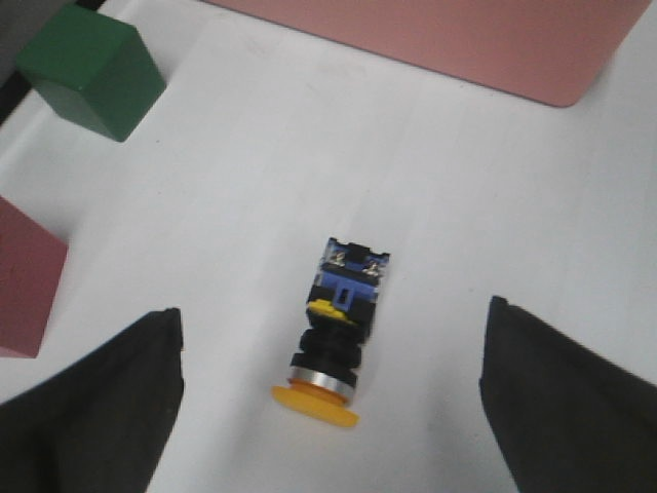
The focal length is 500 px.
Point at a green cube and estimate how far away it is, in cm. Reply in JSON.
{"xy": [87, 62], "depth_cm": 26.5}
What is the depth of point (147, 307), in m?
0.257
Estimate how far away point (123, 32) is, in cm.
27.3
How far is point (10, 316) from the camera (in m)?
0.229
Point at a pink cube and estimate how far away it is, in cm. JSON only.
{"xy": [33, 256], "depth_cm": 24.4}
